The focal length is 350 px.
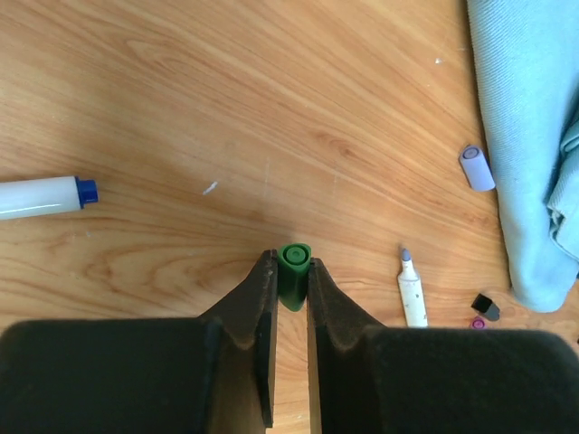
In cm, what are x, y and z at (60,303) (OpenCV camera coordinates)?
(-7.7, 2.7, 11.4)

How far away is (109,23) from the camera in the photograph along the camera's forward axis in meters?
0.098

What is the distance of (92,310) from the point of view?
12.0cm

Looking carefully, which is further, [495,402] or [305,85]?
[305,85]

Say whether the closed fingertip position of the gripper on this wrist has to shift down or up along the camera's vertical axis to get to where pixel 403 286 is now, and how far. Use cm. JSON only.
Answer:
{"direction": "down", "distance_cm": 2.0}

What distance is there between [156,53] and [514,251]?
26.1 centimetres

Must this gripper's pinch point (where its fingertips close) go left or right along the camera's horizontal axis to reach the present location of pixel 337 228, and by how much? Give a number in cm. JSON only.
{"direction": "right", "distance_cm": 2.1}

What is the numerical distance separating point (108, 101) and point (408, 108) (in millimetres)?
130

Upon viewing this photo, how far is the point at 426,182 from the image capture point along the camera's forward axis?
196mm

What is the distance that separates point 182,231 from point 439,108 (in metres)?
0.142

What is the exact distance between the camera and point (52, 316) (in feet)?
0.374

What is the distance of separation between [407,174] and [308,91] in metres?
0.076

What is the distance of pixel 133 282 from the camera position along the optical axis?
12.5 cm

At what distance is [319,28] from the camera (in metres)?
0.132

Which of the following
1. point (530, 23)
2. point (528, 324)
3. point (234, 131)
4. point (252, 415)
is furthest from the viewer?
point (528, 324)

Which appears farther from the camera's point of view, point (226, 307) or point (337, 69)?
point (337, 69)

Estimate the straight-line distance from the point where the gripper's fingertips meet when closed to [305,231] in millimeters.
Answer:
18

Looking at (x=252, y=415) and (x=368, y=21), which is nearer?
(x=252, y=415)

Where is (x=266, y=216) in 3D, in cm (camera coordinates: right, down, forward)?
(-1.2, -0.2, 14.7)

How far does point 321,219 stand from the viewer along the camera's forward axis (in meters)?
0.163

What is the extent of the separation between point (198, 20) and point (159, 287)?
0.092 meters

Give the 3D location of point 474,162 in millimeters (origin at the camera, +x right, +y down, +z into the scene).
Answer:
(103, -33, 201)

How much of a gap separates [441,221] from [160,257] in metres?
0.166

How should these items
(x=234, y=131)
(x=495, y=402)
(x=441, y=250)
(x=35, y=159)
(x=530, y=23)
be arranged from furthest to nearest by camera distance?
(x=441, y=250) > (x=530, y=23) > (x=234, y=131) > (x=35, y=159) > (x=495, y=402)

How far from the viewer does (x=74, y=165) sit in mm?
104

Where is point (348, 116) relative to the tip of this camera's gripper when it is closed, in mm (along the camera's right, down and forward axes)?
(24, -63, 3)

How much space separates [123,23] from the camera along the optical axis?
99 millimetres
